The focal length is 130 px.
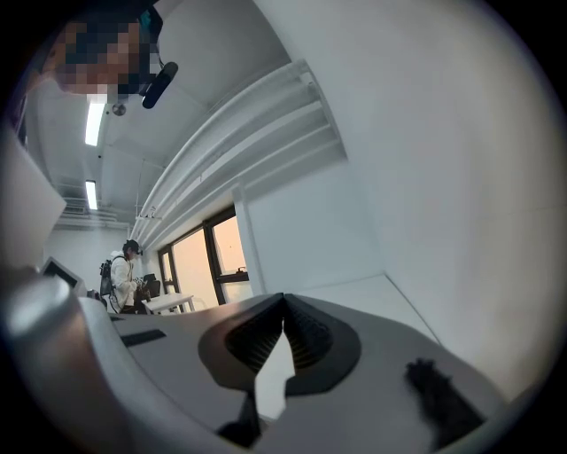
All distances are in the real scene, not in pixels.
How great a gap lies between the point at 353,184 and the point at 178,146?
2.851m

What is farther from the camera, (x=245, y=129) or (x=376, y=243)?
(x=245, y=129)

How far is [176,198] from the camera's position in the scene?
1370 millimetres

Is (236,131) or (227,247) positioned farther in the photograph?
(227,247)

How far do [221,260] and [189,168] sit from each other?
1211 mm

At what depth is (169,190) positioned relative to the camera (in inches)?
48.13

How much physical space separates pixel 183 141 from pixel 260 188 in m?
2.023

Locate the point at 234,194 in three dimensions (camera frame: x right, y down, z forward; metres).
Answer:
(-0.478, -0.310, 1.219)

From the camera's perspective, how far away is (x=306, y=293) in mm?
841

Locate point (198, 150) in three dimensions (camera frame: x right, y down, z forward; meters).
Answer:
(-0.686, -0.617, 0.884)

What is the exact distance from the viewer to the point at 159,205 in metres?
1.390

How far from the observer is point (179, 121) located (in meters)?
1.419

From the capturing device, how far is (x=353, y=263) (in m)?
0.786

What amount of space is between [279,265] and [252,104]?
115.5 cm

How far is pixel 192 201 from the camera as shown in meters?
1.591

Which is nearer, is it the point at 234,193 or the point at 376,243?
the point at 376,243

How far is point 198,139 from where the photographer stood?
0.782 metres
